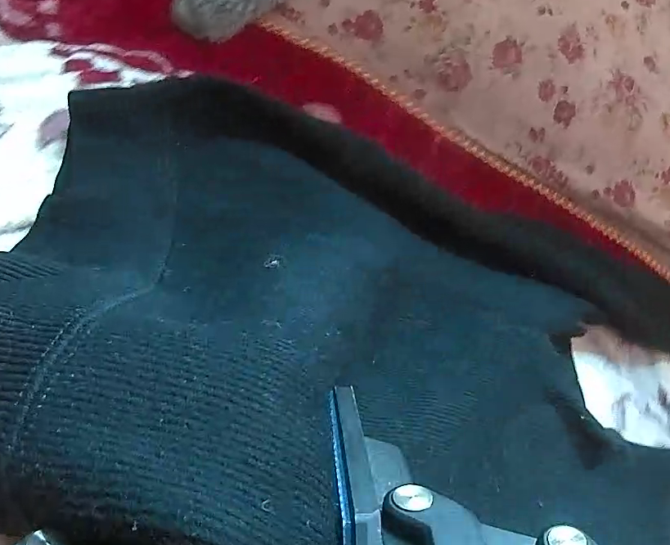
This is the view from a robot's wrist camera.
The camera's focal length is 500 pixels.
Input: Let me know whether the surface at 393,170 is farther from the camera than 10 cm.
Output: Yes
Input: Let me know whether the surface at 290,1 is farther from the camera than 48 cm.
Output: No
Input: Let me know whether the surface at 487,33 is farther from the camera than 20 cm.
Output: Yes
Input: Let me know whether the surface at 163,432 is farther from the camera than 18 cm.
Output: No
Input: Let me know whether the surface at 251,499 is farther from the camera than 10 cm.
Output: No
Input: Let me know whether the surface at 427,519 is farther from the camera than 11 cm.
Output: No
